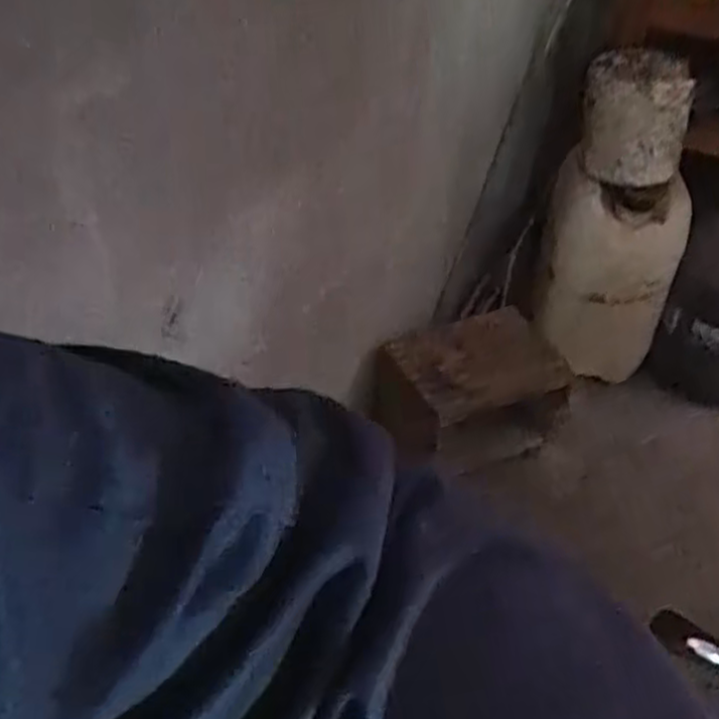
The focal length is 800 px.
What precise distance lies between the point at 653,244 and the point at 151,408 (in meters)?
1.352

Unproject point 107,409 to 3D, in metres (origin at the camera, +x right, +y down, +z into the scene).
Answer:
(-0.062, 0.012, 0.197)

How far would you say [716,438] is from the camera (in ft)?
5.185

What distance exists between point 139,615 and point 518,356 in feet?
3.828

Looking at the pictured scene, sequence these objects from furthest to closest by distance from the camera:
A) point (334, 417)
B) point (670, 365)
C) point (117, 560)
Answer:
1. point (670, 365)
2. point (334, 417)
3. point (117, 560)

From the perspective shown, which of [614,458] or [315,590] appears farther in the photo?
[614,458]

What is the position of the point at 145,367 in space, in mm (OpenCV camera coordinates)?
(-58, 2, 217)

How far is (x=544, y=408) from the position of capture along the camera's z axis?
4.457ft

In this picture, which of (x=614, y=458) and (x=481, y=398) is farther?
(x=614, y=458)

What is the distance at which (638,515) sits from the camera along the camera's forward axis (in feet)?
5.348

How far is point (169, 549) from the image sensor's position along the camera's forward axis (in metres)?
0.187

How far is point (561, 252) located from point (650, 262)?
158 mm

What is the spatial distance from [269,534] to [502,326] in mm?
1131

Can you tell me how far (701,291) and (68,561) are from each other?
144.1cm

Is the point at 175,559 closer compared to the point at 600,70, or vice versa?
the point at 175,559

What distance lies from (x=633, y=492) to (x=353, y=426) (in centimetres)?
155.1

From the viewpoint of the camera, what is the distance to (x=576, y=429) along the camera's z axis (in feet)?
5.384

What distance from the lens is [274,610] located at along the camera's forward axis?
0.194 m

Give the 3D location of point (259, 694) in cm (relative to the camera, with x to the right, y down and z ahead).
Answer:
(-2.5, 8.4, 20.1)

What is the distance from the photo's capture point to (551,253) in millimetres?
1522

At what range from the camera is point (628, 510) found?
5.370 feet

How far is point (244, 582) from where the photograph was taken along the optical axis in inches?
7.65

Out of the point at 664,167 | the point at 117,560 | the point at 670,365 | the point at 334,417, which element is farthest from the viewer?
the point at 670,365
